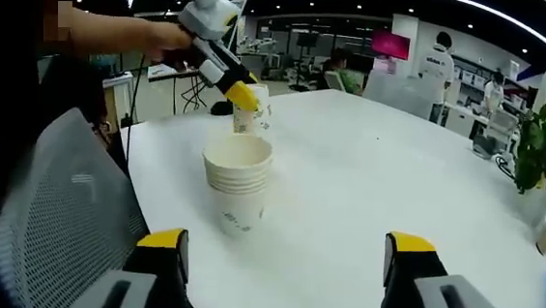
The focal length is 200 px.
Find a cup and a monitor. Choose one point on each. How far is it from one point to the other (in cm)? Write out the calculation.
Cup: pixel (238, 158), depth ≈ 24.6 cm
Monitor: pixel (387, 44), depth ≈ 250.4 cm
Offset across the image ≈ 209.7 cm
Depth offset = 250.4 - 24.6 = 225.8 cm
Distance = √(offset across the image² + depth offset²) = √(209.7² + 225.8²) = 308.2 cm
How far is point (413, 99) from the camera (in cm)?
98.2
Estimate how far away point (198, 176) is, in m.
0.334
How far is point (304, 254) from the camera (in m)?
0.218
